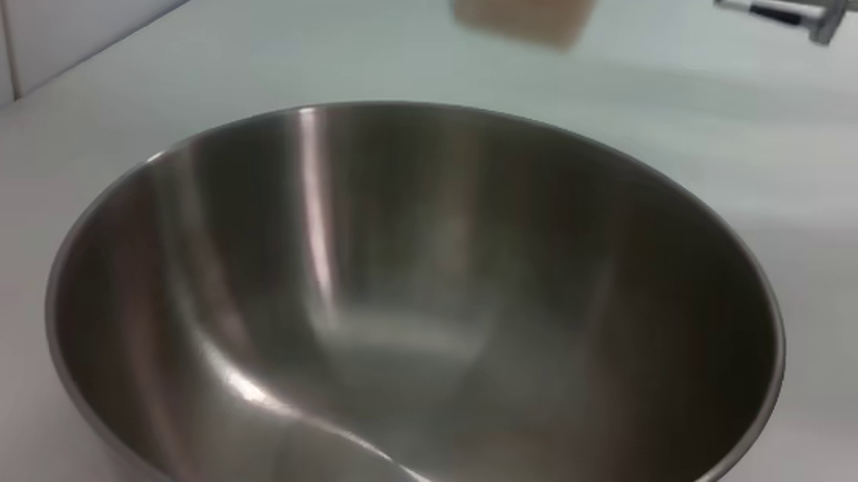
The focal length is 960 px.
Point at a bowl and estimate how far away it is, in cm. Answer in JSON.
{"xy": [357, 291], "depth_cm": 40.9}
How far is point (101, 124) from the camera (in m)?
0.57
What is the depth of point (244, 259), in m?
0.39
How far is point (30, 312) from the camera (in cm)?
41.7
